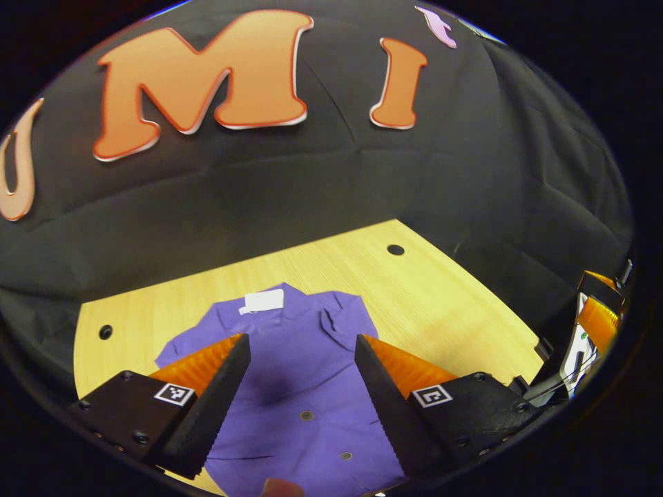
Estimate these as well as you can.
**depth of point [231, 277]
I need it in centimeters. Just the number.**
54

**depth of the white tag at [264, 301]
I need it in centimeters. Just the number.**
48

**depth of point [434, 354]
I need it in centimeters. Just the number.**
38

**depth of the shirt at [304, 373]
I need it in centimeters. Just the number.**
34

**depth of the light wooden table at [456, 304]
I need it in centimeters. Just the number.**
51

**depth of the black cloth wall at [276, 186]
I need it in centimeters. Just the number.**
43

